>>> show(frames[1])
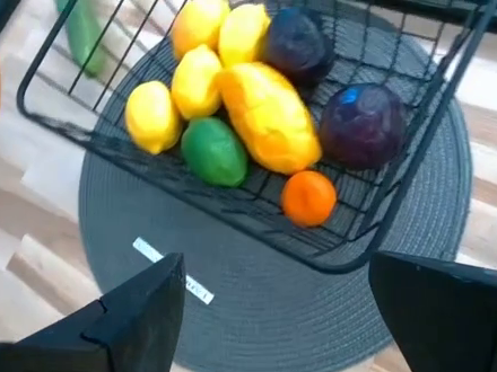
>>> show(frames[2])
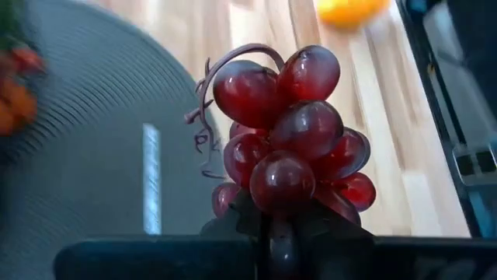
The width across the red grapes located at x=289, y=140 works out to 0.021 m.
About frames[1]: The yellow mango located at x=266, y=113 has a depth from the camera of 0.291 m.
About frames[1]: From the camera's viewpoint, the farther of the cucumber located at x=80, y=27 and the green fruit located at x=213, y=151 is the cucumber.
